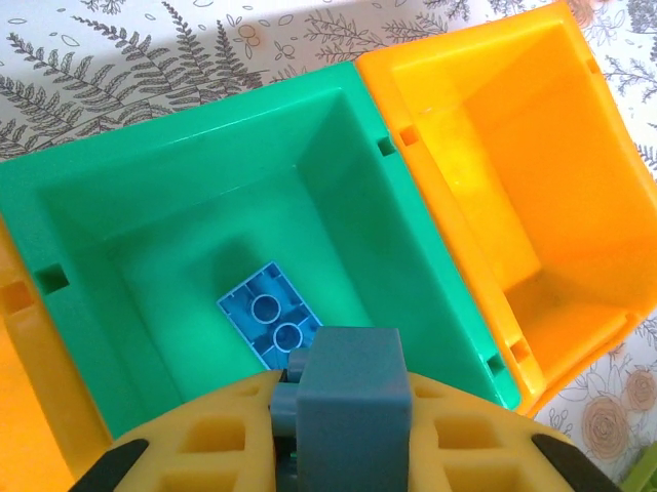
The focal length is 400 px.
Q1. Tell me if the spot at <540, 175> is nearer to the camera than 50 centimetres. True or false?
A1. true

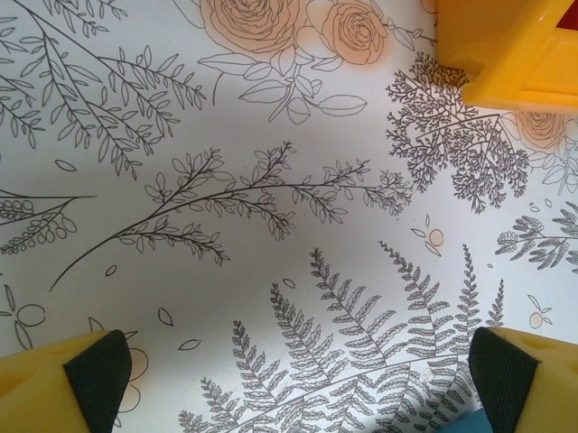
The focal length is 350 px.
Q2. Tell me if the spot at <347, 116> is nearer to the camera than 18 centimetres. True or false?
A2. true

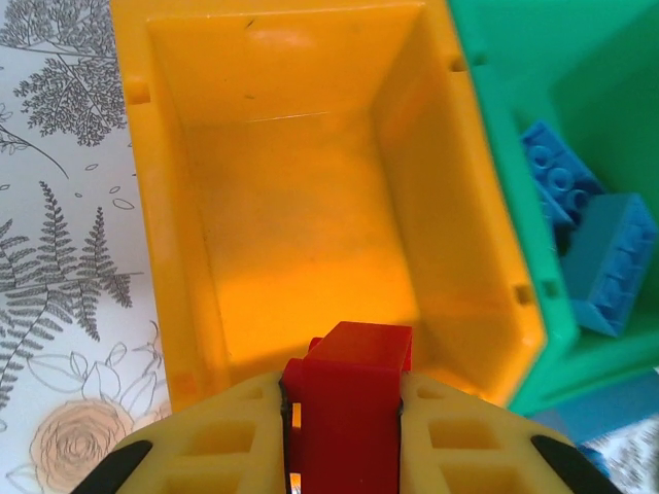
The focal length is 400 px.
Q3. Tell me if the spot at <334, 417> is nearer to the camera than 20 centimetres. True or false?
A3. true

